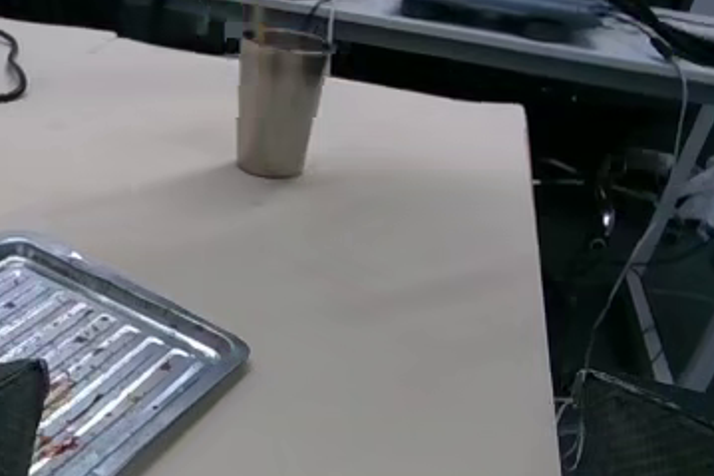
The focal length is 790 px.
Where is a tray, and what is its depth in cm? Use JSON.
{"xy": [132, 359], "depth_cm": 32.6}
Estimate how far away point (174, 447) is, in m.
0.291
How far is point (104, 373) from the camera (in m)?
0.316
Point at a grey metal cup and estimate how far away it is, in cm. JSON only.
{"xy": [283, 60], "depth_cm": 49.6}
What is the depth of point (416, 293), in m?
0.411
